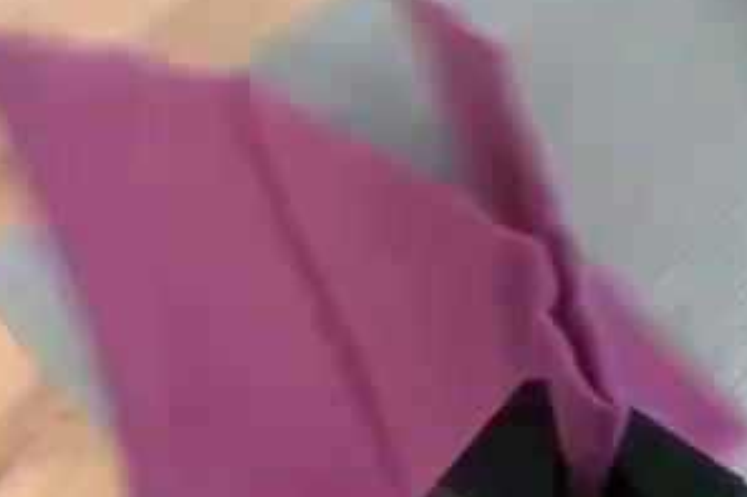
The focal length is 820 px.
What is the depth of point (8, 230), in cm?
28.2
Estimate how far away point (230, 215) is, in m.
0.29
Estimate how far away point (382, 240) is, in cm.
30.4
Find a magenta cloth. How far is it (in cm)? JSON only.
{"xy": [326, 304], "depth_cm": 29.7}
